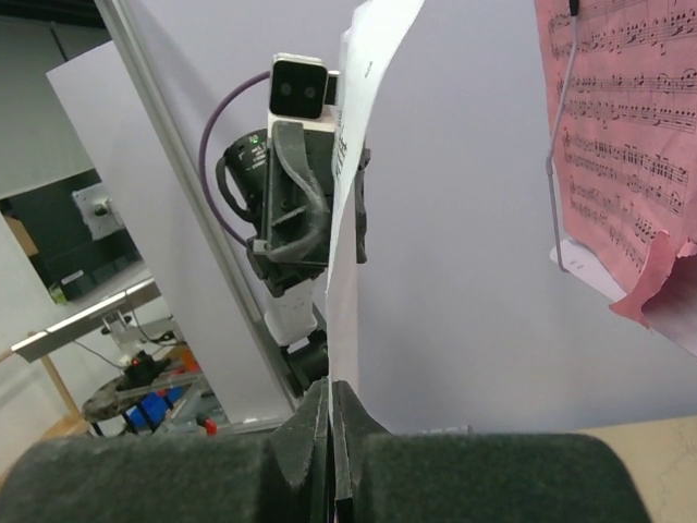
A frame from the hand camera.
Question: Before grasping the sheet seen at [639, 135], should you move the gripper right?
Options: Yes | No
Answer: Yes

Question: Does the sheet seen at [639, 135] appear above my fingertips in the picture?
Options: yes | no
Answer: yes

